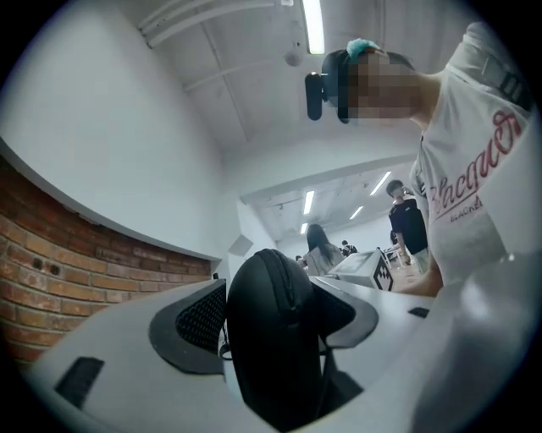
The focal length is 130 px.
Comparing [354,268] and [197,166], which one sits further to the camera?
[197,166]

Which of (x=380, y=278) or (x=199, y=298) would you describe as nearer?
(x=199, y=298)

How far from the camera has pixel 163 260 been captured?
0.627m

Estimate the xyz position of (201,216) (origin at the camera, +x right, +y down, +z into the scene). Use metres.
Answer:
(-0.583, 0.001, 1.027)

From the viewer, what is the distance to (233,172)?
1.786 metres

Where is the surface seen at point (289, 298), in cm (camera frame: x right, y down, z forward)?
(1.4, 5.7, 7.9)

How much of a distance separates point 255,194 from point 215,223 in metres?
0.635

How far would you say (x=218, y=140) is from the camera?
1.914m

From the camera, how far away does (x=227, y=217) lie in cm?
131.2

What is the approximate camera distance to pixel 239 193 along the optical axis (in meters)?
1.607

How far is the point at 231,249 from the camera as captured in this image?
3.994 ft

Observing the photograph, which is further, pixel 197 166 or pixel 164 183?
pixel 197 166

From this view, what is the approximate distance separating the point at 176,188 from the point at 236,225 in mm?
653

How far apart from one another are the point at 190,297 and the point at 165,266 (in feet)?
2.794

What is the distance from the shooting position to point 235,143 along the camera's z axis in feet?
6.727

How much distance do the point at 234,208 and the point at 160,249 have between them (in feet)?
2.738

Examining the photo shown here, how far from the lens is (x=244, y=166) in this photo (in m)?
1.789

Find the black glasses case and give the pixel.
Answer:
(273, 339)
